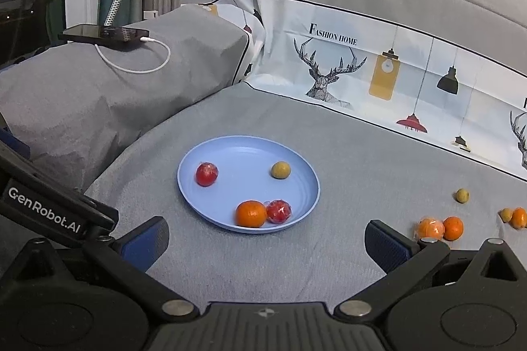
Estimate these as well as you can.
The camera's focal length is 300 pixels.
For someone standing in front of the camera and facing it, is the phone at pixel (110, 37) to their left or right? right
Of the orange at pixel (251, 211) or the phone, which one would someone be wrong to call the one on the right in this photo? the phone
